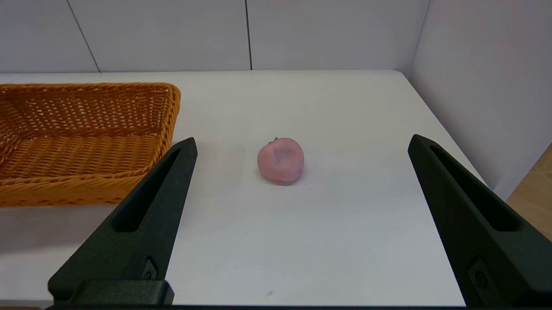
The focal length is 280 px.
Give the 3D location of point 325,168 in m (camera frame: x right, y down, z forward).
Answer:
(0.069, 0.017, 0.396)

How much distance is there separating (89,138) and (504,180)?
0.621 meters

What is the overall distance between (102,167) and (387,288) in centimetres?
39.4

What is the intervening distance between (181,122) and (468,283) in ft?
1.630

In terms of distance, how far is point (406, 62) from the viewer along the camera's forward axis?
66.9cm

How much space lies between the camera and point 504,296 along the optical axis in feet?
0.222

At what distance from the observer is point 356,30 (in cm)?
62.5

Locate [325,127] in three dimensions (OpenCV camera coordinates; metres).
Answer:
(0.084, -0.050, 0.482)

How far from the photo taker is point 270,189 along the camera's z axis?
1.208 feet

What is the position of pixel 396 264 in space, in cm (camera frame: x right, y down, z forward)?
(12.0, 10.9, 27.8)

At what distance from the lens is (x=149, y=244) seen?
77 mm

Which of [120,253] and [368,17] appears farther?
[368,17]

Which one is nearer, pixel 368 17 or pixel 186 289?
pixel 186 289

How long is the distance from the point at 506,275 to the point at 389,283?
0.222 meters

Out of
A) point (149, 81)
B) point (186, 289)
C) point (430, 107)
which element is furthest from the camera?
point (149, 81)

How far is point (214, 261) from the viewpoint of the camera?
28.7 cm

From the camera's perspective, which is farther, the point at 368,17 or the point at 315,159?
the point at 368,17

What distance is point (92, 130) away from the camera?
44.1 cm

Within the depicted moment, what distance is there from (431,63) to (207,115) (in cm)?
47.3

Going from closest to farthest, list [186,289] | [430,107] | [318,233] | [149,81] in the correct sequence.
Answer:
[186,289] → [318,233] → [430,107] → [149,81]

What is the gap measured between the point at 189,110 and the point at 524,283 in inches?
21.67

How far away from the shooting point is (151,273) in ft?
0.253

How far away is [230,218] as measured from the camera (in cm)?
33.1
